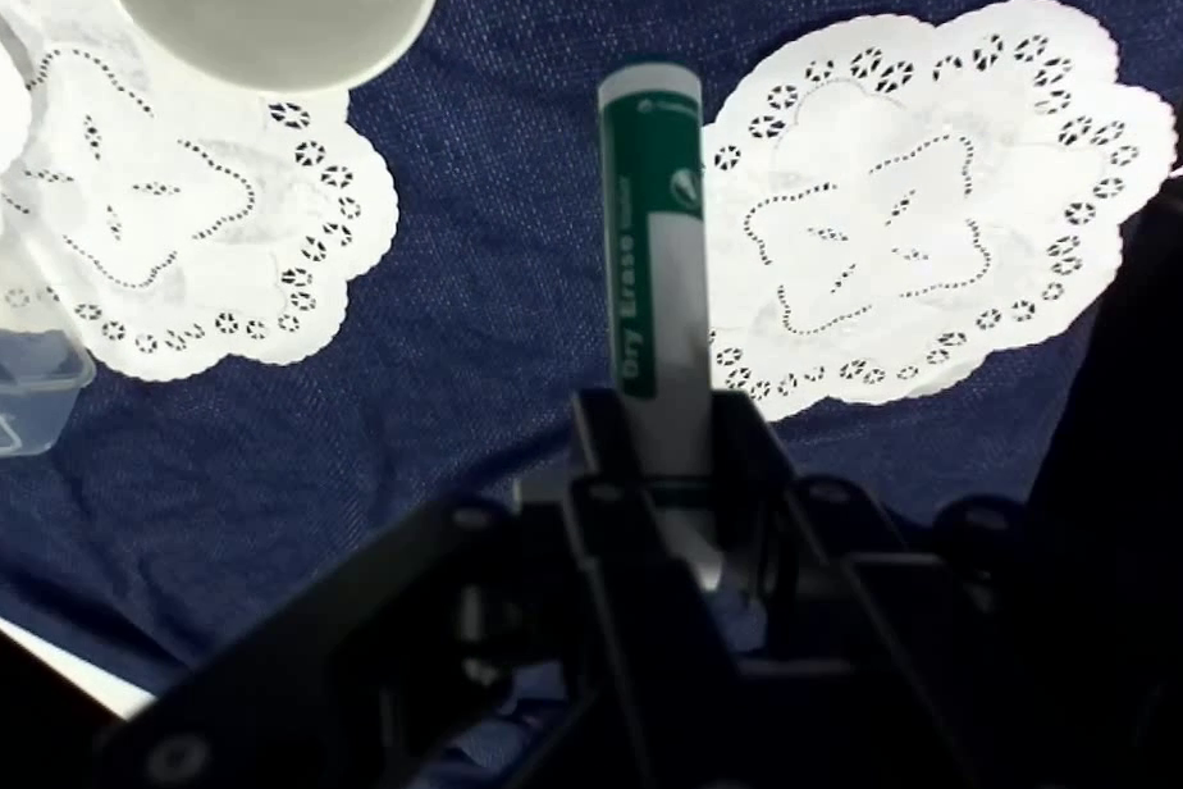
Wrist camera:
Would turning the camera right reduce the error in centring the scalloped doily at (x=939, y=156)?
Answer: Yes
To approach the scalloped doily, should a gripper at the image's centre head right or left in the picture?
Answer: Right
